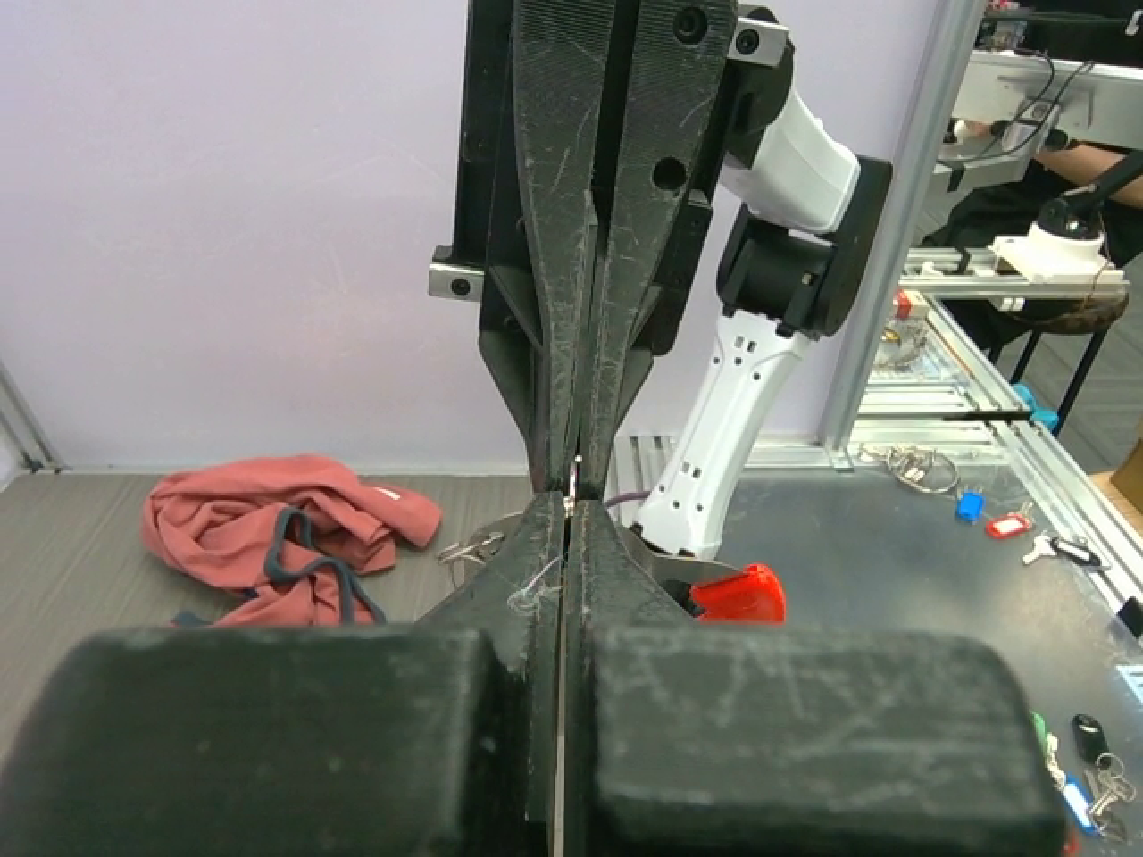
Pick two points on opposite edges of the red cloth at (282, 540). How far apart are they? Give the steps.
Physical size ≈ 28.0 cm
Endpoints: (145, 543), (431, 538)
Size in pixels = sqrt((431 - 145)^2 + (543 - 538)^2) = 286 px
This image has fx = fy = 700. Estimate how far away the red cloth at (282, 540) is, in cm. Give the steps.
Depth = focal length * physical size / size in pixels = 700 * 28.0 / 286 = 68.5 cm
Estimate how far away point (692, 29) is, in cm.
15.8
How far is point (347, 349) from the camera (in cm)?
80.3
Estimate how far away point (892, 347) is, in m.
1.057
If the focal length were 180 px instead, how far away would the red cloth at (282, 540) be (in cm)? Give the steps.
Depth = focal length * physical size / size in pixels = 180 * 28.0 / 286 = 17.6 cm
